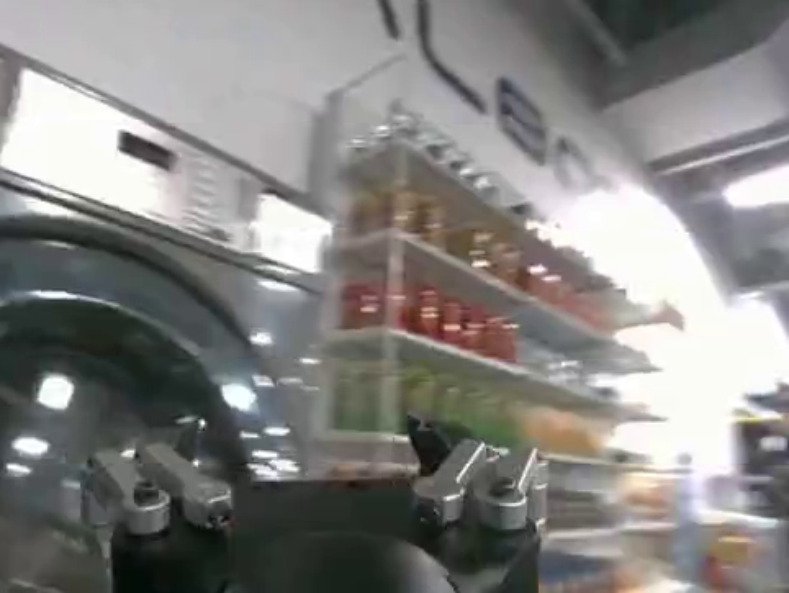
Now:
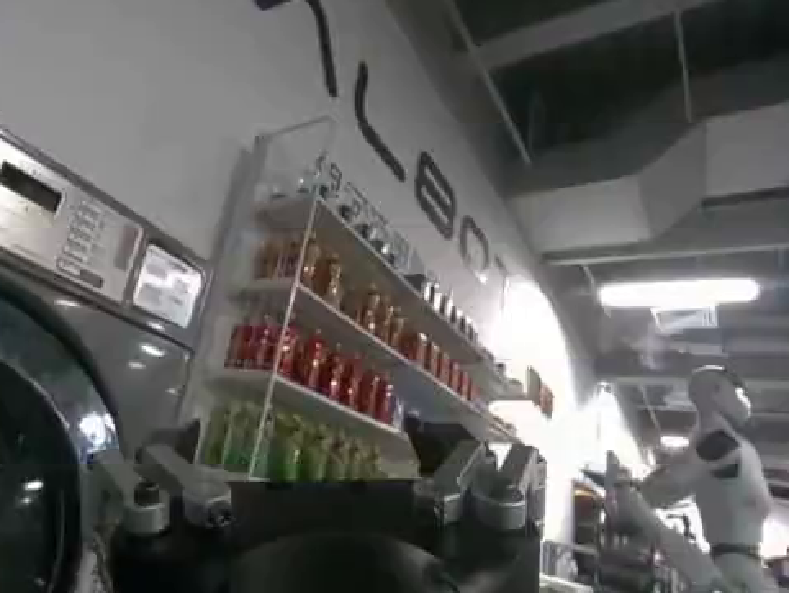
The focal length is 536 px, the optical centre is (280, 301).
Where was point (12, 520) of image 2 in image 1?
hidden
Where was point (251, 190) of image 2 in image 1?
[331, 150]
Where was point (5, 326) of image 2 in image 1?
[147, 294]
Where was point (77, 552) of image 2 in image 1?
hidden
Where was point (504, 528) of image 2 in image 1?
on the gripper
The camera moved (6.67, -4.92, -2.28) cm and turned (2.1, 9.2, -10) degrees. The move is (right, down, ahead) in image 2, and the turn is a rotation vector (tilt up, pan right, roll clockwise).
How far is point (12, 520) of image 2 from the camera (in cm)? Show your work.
Match in image 1: hidden, so can't triangulate
Depth by eye: about 62.8 cm
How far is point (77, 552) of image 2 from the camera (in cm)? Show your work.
Match in image 1: hidden, so can't triangulate
Depth by eye: about 67.5 cm
